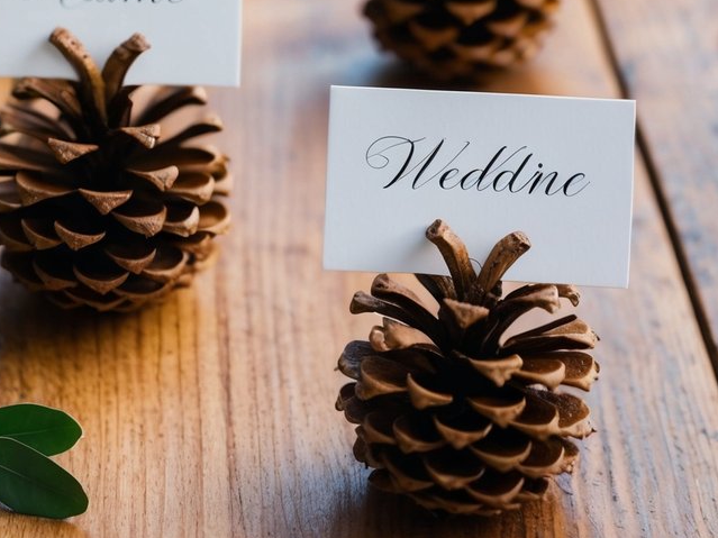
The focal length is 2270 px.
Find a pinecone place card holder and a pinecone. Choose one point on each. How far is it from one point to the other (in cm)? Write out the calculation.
Pinecone place card holder: pixel (460, 325), depth ≈ 61.8 cm
Pinecone: pixel (467, 385), depth ≈ 62.2 cm
Offset in the image plane ≈ 1.7 cm
Depth offset = 62.2 − 61.8 = 0.4 cm
Straight-line distance = √(offset in the image plane² + depth offset²) = √(1.7² + 0.4²) = 1.7 cm
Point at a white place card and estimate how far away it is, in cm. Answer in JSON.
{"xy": [481, 182], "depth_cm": 64.2}
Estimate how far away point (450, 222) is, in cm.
64.0
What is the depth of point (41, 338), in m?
0.694
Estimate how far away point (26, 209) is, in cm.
67.3
